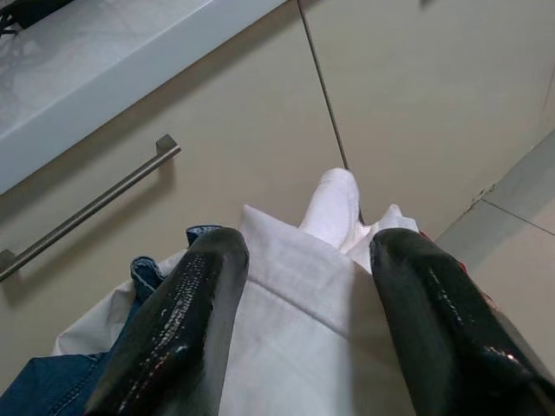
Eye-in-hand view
the crumpled white garment at pixel (295, 303) camera range: 10 centimetres
estimated depth of the spot at (368, 292): 10 centimetres
the crumpled white garment at pixel (295, 303) → the spot at (368, 292) length: 2 centimetres
Euclidean distance the spot at (512, 232) to the spot at (107, 160): 90 centimetres
direct distance the spot at (341, 129)–the spot at (278, 402): 42 centimetres
camera proximity the spot at (278, 402) vs the spot at (341, 129): the spot at (278, 402)
nearer of the spot at (17, 239) and the spot at (512, 232): the spot at (17, 239)
depth to the spot at (107, 160): 32 centimetres
